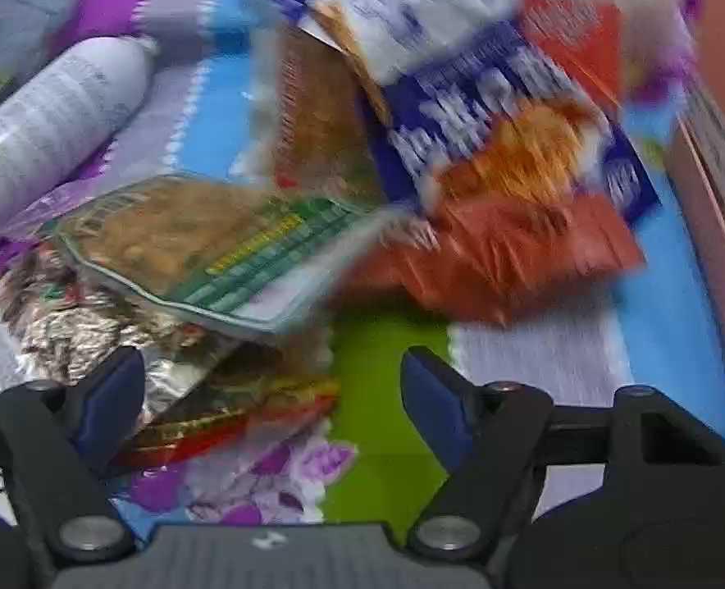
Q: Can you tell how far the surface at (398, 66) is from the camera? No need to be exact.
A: Around 230 millimetres
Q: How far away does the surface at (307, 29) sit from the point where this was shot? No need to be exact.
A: Around 242 millimetres
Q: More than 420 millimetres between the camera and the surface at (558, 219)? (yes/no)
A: No
